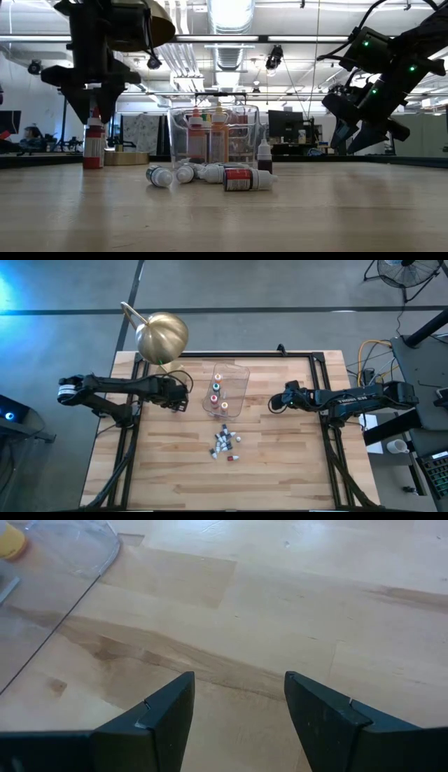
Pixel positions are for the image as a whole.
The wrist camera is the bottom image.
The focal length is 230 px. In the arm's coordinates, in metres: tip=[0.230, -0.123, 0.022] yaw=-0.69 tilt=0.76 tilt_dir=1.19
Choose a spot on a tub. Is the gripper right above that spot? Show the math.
Tub: pixel (78, 546)
Spot straight below the gripper: (256, 694)
Error right in the image: about -0.168 m
Error up in the image: about 0.150 m
Image right, in the arm's axes = (cos(yaw), sin(yaw)) = (cos(-0.69), sin(-0.69)) = (0.771, -0.637)
Image up, in the arm's axes = (-sin(yaw), cos(yaw)) = (0.637, 0.771)
Move = error right * image right + error up * image up = -0.168 * (0.771, -0.637) + 0.150 * (0.637, 0.771) = (-0.034, 0.223) m
New position = tip + move = (0.230, -0.123) + (-0.034, 0.223) = (0.196, 0.100) m
Length of the move = sqrt((-0.034)^2 + 0.223^2) = 0.226 m
Lined up (within 0.02 m)? 0.226 >= 0.02, so no
